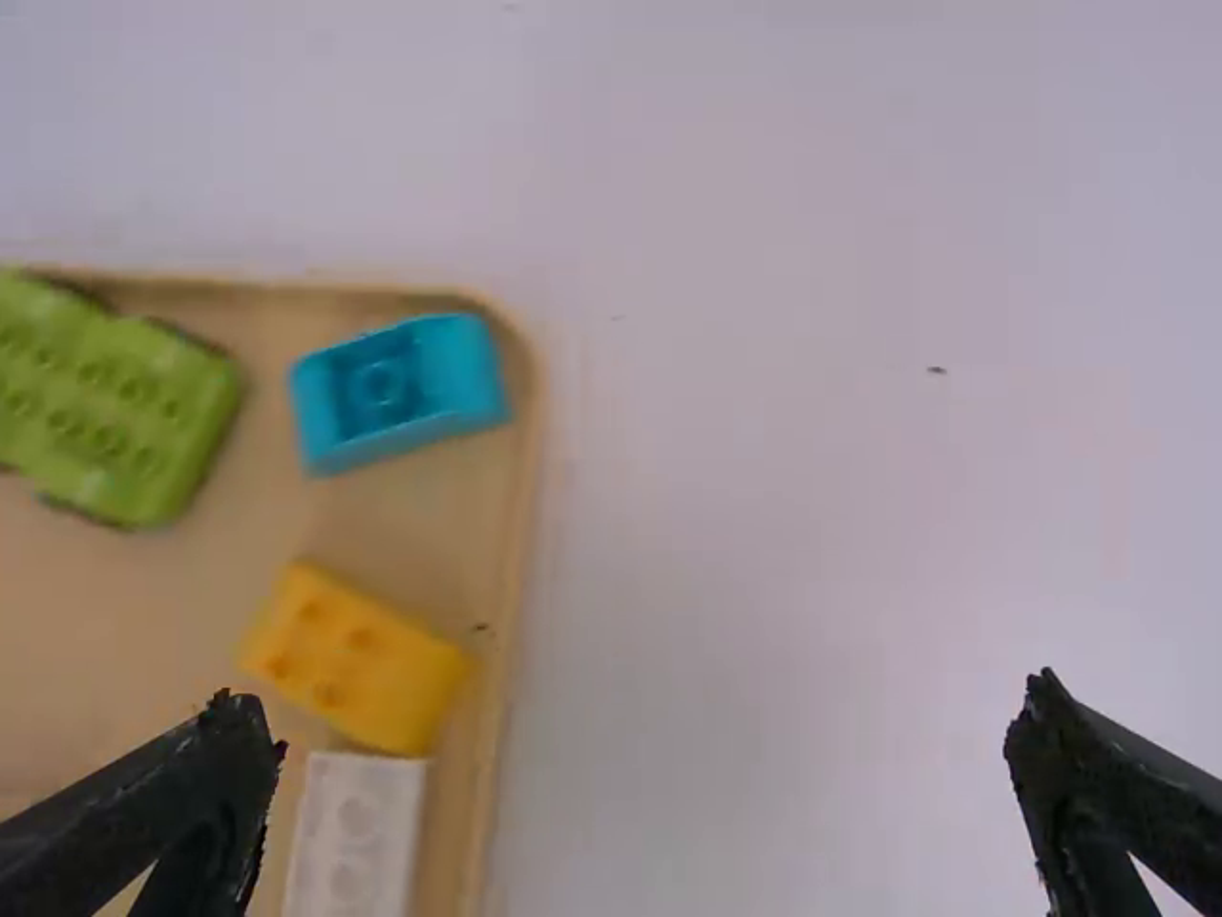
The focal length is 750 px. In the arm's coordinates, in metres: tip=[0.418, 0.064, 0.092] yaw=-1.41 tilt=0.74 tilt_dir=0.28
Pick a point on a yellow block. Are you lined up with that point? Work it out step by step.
Yellow block: at (329, 644)
Where the gripper would land if it went straight down: (676, 705)
Offset right in the picture ~ -0.094 m
Offset up in the picture ~ 0.017 m
Picture right, in the arm's axes = (cos(yaw), sin(yaw)) = (cos(-1.41), sin(-1.41)) = (0.160, -0.987)
Picture up, in the arm's axes = (-sin(yaw), cos(yaw)) = (0.987, 0.160)
Move = offset right * picture right + offset up * picture up = -0.094 * (0.160, -0.987) + 0.017 * (0.987, 0.160) = (0.002, 0.095) m
New position = tip + move = (0.418, 0.064) + (0.002, 0.095) = (0.420, 0.159) m
Distance to move = sqrt(0.002**2 + 0.095**2) = 0.095 m
Lined up (within 0.02 m)? 0.095 >= 0.02, so no
